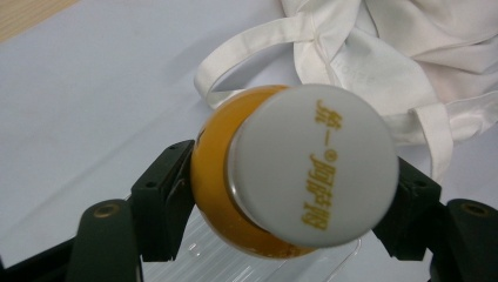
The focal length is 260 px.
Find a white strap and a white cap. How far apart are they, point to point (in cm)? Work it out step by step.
White strap: at (289, 29), depth: about 26.1 cm
White cap: at (303, 199), depth: about 5.5 cm
Difference in the image plane: about 13.0 cm
Depth difference = 26.1 - 5.5 = 20.6 cm
Total distance = sqrt(difference in the image plane^2 + depth difference^2) = sqrt(13.0^2 + 20.6^2) = 24.4 cm
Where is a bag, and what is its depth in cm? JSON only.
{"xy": [406, 52], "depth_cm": 28.0}
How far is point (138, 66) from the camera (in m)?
0.29
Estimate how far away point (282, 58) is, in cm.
31.2
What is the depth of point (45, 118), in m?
0.27
